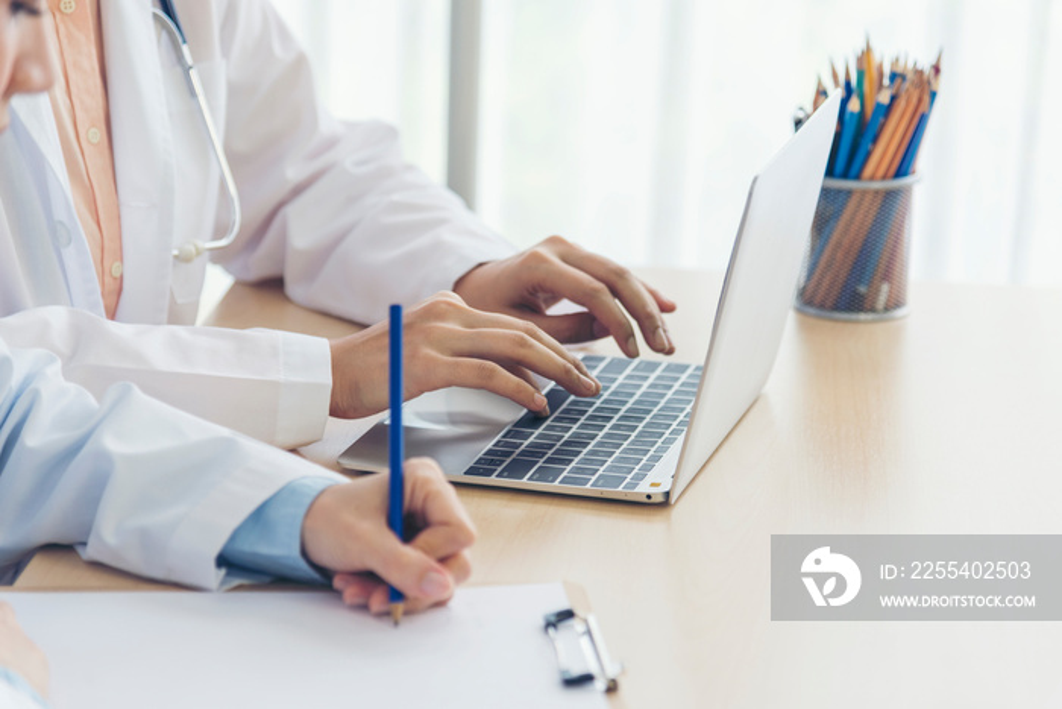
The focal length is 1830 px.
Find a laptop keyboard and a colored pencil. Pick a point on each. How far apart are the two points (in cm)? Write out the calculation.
Laptop keyboard: pixel (598, 428), depth ≈ 104.0 cm
Colored pencil: pixel (396, 451), depth ≈ 82.1 cm
Difference across the image ≈ 9.8 cm
Depth difference = 104.0 − 82.1 = 21.9 cm
Distance = √(difference across the image² + depth difference²) = √(9.8² + 21.9²) = 24.0 cm
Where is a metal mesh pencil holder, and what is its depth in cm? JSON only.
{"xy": [859, 251], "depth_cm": 127.9}
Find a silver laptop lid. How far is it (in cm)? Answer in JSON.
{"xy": [759, 289], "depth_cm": 99.7}
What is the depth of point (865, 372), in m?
1.175
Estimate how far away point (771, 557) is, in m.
0.907
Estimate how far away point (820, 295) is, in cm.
129.7
